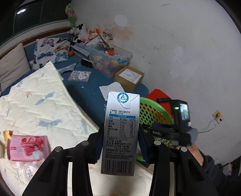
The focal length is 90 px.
The real-world width of the silver rectangular milk carton at 120,132 is close to 0.039 metres.
In camera coordinates, the dark blue bedsheet at 86,92 has a depth of 0.731 metres.
For the white printed label at 129,77 versus the silver rectangular milk carton at 120,132, the deeper object is the white printed label.
